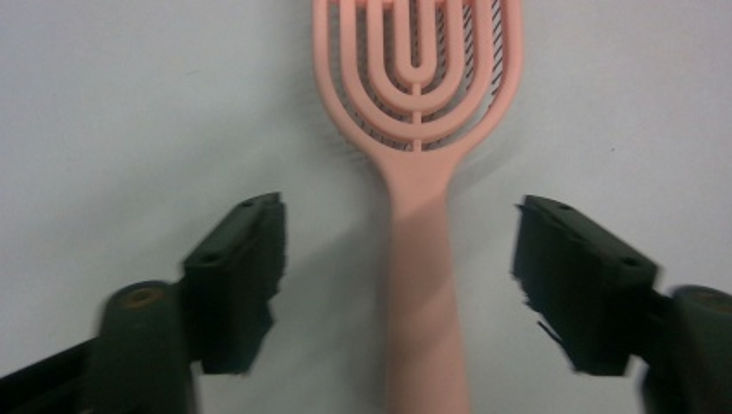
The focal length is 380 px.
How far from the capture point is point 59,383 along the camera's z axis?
5.9 cm

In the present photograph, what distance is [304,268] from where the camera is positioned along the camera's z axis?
15.6 centimetres

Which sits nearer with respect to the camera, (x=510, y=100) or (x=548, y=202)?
(x=548, y=202)

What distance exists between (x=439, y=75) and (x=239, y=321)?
113 millimetres

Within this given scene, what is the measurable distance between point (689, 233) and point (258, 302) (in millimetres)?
176

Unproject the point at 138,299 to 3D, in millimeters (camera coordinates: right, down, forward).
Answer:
(-40, 16, 65)

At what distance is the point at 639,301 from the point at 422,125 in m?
0.086

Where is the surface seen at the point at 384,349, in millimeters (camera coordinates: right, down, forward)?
(7, 58, 153)

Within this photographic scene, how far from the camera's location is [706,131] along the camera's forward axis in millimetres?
160

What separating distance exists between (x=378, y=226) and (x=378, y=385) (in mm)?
64

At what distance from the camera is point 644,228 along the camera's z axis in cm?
15.7

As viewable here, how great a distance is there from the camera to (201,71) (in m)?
0.164

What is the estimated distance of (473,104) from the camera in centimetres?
13.1

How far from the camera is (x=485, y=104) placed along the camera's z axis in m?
0.160

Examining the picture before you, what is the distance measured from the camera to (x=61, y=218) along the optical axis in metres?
0.158

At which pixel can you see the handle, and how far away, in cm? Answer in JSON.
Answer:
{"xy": [420, 259], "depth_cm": 12.7}

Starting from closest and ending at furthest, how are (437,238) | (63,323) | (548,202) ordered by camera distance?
(548,202) < (437,238) < (63,323)

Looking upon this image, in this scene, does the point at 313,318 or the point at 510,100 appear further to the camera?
the point at 313,318
